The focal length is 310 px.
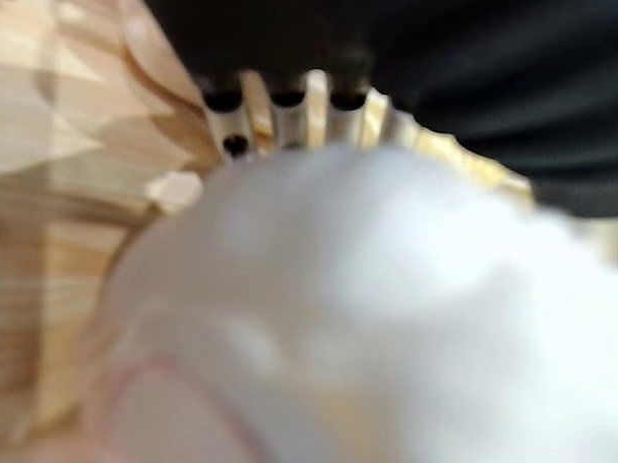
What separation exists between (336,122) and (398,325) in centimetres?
7.8

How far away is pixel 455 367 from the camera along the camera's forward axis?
0.280ft

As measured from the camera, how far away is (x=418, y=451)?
7.9cm

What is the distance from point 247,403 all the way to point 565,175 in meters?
0.107

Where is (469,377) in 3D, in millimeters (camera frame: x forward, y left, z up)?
(84, -45, -41)

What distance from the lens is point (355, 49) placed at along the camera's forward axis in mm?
75

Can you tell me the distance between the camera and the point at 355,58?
0.248 feet

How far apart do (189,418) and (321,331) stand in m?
0.048

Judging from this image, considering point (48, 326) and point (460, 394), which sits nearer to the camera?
point (460, 394)

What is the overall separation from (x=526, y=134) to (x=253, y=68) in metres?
0.074

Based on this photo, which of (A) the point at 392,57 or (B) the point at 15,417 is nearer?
(A) the point at 392,57

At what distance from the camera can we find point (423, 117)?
86mm

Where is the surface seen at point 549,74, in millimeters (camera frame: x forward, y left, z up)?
(64, -51, 33)

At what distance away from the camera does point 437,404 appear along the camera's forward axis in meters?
0.081

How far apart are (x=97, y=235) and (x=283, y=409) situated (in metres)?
0.106

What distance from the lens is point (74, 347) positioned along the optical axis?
0.402 ft

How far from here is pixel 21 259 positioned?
11.8cm

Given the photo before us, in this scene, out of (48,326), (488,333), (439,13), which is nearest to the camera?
(439,13)

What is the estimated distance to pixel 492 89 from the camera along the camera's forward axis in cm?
7.2

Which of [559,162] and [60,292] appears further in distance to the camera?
[60,292]

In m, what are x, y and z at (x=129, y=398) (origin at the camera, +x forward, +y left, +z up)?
(0.104, 0.059, -0.056)

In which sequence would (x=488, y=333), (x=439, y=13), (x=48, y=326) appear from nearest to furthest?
(x=439, y=13) < (x=488, y=333) < (x=48, y=326)

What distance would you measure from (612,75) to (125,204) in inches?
6.56
